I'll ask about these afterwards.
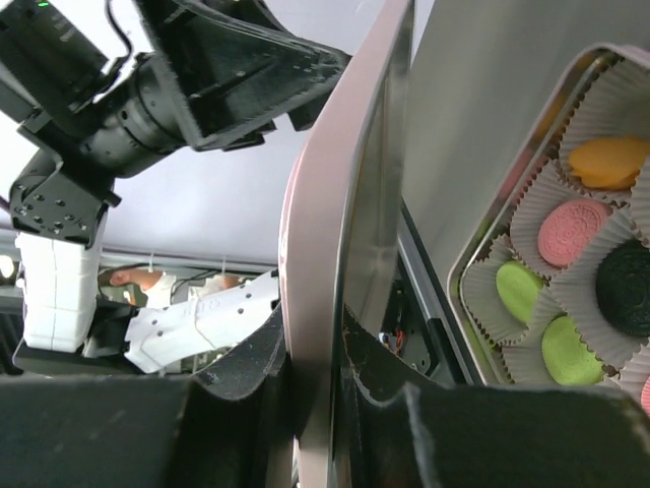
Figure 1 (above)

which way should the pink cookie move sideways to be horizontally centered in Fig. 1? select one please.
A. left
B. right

A

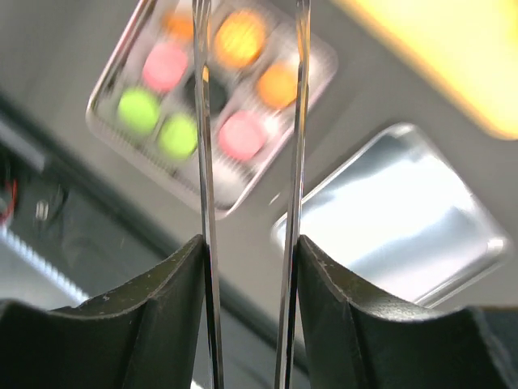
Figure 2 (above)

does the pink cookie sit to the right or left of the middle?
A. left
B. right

A

